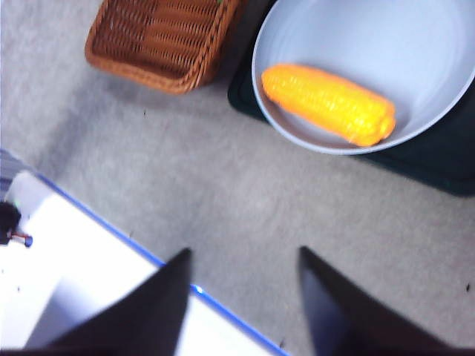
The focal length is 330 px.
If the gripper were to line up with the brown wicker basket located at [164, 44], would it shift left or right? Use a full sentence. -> Compared with the jaws, the brown wicker basket located at [164, 44] is off to the left.
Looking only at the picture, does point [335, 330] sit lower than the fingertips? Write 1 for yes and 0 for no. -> 1.
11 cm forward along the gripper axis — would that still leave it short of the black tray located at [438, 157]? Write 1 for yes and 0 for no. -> 1
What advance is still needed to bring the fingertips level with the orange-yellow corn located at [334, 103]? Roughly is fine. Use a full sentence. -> Counting only the direction the gripper points, the orange-yellow corn located at [334, 103] is ahead of the jaw tips by 18 cm.
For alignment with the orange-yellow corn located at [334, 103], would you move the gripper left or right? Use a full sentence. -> To reach the orange-yellow corn located at [334, 103], the hand has to go right.
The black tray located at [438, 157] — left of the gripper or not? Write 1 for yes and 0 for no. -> 0
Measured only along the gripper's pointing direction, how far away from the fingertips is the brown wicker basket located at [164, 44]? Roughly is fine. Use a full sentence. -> The forward offset of the brown wicker basket located at [164, 44] from the gripper's fingertips along the approach axis is 37 cm.
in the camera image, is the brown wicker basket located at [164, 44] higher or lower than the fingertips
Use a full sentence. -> In the camera image, the brown wicker basket located at [164, 44] appears higher than the fingertips.
